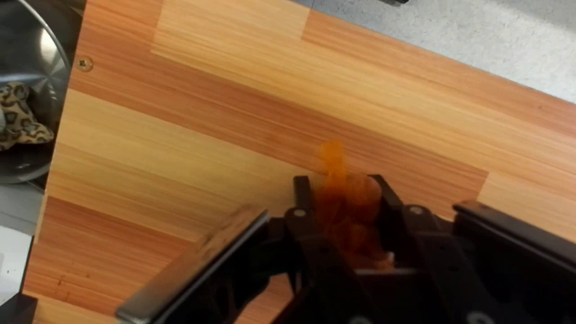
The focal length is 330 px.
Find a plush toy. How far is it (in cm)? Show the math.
Pixel: (23, 131)
Edges: (15, 82), (27, 143)
Span in pixels = √((27 − 15)² + (143 − 82)²) = 62 px
True span ≈ 4.8 cm
Distance = focal length × true span / span in pixels = 330 × 4.8 / 62 = 25.5 cm
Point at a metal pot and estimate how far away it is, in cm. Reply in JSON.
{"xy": [47, 23], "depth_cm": 21.8}
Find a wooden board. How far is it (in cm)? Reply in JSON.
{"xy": [228, 82], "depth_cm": 17.2}
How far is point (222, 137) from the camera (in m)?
0.177
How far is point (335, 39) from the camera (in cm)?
16.6
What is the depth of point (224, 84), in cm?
17.2
